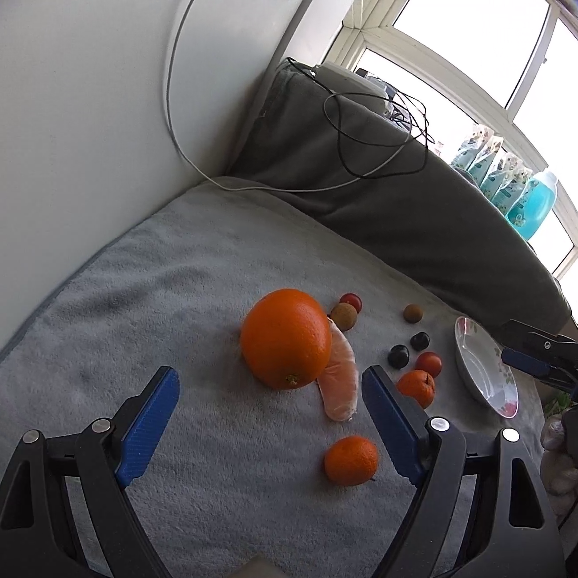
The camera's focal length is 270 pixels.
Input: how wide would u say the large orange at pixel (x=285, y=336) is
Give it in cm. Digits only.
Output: 6.2
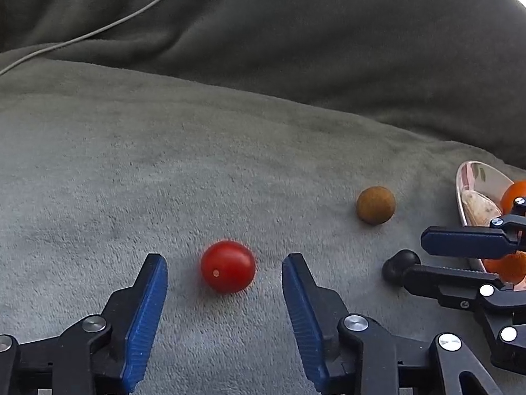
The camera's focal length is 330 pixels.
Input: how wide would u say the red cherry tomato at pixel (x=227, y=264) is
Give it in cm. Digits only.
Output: 2.5
